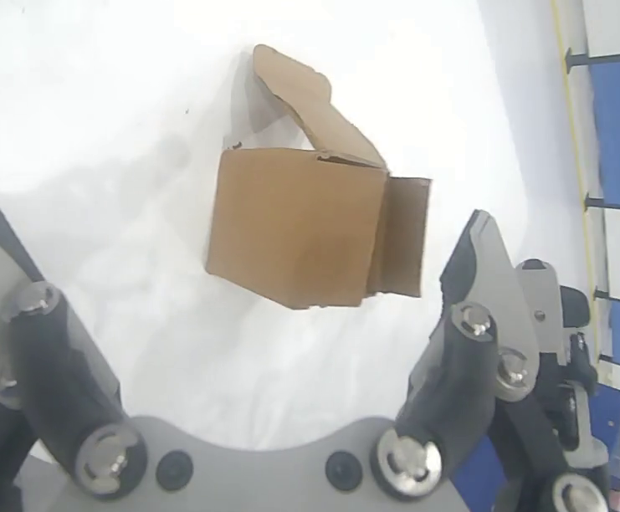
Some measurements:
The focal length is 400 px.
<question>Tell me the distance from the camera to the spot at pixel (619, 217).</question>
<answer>About 361.4 centimetres</answer>
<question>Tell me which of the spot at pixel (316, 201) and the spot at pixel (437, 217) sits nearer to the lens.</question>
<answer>The spot at pixel (316, 201)</answer>
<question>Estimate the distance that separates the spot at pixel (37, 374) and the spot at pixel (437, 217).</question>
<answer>About 46.8 centimetres</answer>
